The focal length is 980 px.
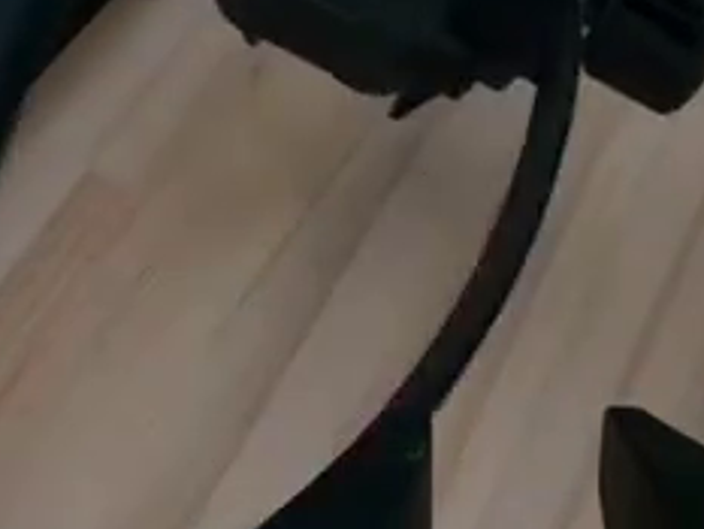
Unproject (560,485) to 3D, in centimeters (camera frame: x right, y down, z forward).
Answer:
(5.9, 6.2, 27.2)

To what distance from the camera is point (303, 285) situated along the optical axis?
308 millimetres

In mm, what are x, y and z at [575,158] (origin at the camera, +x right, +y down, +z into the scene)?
(77, -36, 331)

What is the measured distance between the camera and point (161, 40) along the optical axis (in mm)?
361

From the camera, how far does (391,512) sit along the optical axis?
80 mm

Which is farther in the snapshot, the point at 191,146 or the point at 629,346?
the point at 191,146

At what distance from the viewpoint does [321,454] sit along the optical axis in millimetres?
279

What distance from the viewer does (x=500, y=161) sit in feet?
1.086

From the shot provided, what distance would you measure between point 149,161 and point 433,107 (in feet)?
0.323

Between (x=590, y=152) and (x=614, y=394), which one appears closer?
(x=614, y=394)

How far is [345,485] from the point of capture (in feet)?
0.266

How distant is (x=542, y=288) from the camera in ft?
1.002

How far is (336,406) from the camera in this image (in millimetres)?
287

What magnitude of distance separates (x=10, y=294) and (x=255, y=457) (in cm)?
9.3

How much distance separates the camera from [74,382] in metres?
0.292

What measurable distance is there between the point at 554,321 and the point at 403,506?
0.225 m

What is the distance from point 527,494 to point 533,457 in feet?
0.036

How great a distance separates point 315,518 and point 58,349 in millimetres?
238

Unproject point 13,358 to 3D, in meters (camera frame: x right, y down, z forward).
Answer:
(-0.099, 0.028, 0.296)

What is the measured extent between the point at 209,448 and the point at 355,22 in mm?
139
